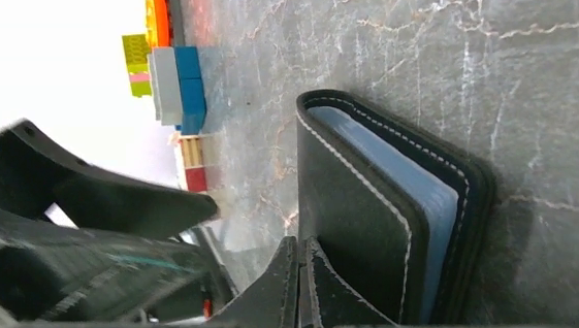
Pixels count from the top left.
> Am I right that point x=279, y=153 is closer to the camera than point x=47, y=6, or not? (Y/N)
Y.
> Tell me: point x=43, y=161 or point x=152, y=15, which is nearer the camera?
Point x=43, y=161.
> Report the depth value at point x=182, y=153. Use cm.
About 47.3 cm.
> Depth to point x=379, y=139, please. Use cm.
About 11.8 cm.
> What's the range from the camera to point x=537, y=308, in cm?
About 8.1 cm.
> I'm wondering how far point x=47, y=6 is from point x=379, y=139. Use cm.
About 68.7 cm.
